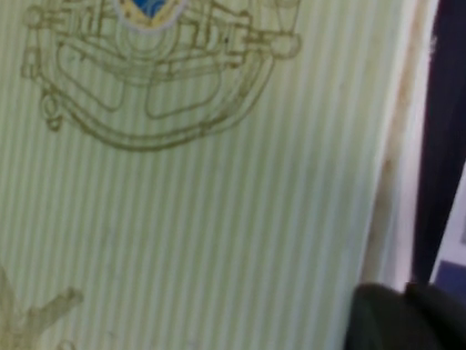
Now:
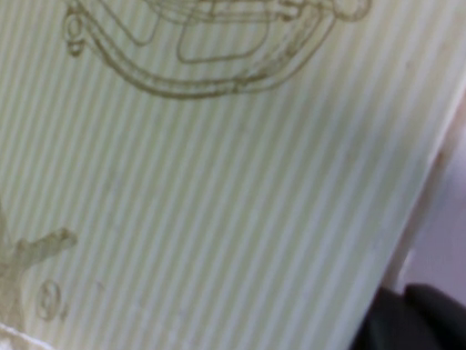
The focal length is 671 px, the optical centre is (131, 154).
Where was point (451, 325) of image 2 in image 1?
on the gripper
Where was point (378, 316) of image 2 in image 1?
on the gripper
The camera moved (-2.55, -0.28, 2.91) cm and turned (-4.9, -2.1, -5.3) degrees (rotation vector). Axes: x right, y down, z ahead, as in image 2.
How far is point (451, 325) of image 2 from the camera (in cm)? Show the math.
Same point in image 1: it moves with the camera, so can't triangulate
Depth ≈ 9.9 cm
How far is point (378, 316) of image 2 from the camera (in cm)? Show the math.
Same point in image 1: it moves with the camera, so can't triangulate
Depth ≈ 10.4 cm
